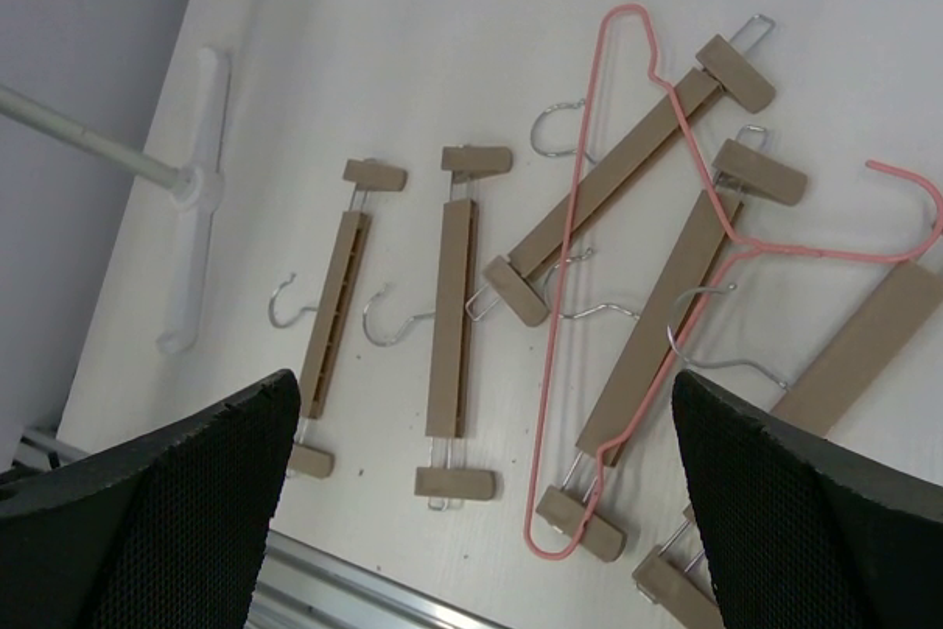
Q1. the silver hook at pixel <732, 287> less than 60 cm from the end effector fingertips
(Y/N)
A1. Y

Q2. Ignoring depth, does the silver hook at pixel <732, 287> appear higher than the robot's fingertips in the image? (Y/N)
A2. Y

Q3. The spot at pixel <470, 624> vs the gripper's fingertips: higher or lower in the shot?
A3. lower

